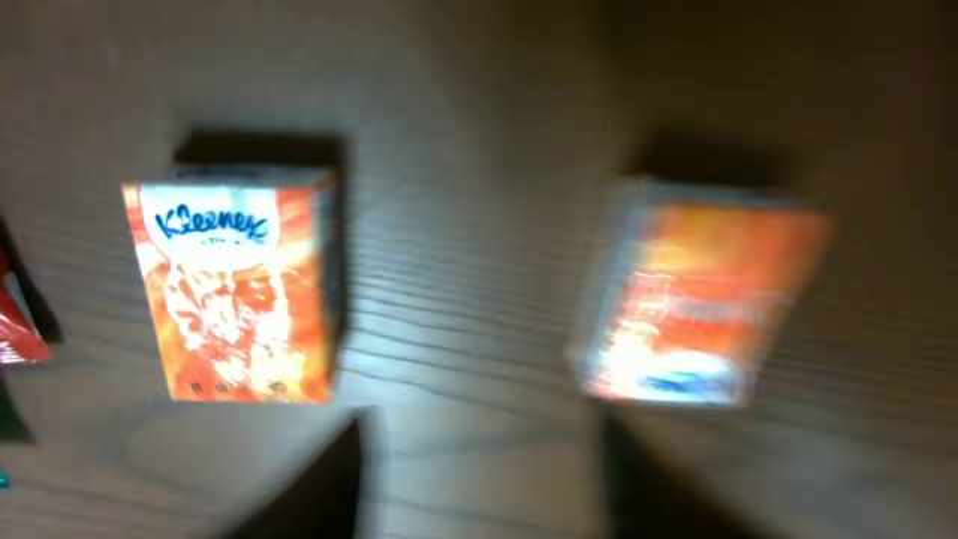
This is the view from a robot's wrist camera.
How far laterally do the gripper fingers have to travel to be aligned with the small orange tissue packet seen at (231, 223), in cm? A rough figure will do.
Left by 6 cm
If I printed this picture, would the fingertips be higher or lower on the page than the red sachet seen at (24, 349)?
Lower
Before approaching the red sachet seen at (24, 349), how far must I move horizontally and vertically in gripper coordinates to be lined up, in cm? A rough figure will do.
Left by 15 cm, down by 2 cm
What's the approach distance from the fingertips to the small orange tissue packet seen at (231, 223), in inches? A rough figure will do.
Roughly 2 in
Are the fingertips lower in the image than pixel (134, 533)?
No
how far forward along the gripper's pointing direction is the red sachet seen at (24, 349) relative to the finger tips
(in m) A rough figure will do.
Roughly 0.07 m
